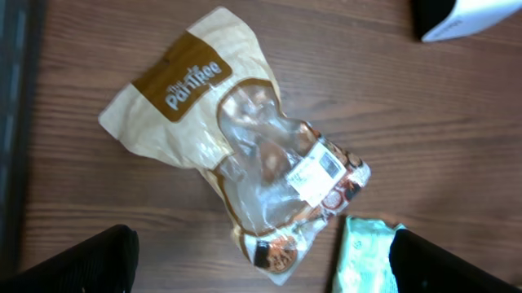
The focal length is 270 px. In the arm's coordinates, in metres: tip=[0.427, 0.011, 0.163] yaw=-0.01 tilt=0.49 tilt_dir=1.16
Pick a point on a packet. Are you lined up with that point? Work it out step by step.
Packet: at (194, 117)
Where the gripper would land: (228, 186)
Offset right in the picture ≈ -0.028 m
Offset up in the picture ≈ 0.056 m
Picture right, in the arm's axes = (cos(yaw), sin(yaw)) = (cos(-0.01), sin(-0.01)) = (1.000, -0.010)
Picture up, in the arm's axes = (-sin(yaw), cos(yaw)) = (0.010, 1.000)
Move = offset right · picture right + offset up · picture up = -0.028 · (1.000, -0.010) + 0.056 · (0.010, 1.000) = (-0.027, 0.056) m
New position = tip + move = (0.427, 0.011) + (-0.027, 0.056) = (0.400, 0.067) m
Distance to move = √((-0.027)² + 0.056²) = 0.062 m
Lined up (within 0.02 m)? 0.062 ≥ 0.02, so no
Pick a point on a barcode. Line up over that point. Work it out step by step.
Barcode: at (330, 167)
Where the gripper would land: (228, 186)
Offset right in the picture ≈ 0.093 m
Offset up in the picture ≈ 0.015 m
Picture right, in the arm's axes = (cos(yaw), sin(yaw)) = (cos(-0.01), sin(-0.01)) = (1.000, -0.010)
Picture up, in the arm's axes = (-sin(yaw), cos(yaw)) = (0.010, 1.000)
Move = offset right · picture right + offset up · picture up = 0.093 · (1.000, -0.010) + 0.015 · (0.010, 1.000) = (0.093, 0.014) m
New position = tip + move = (0.427, 0.011) + (0.093, 0.014) = (0.520, 0.025) m
Distance to move = √(0.093² + 0.014²) = 0.094 m
Lined up already (within 0.02 m)? 0.094 ≥ 0.02, so no
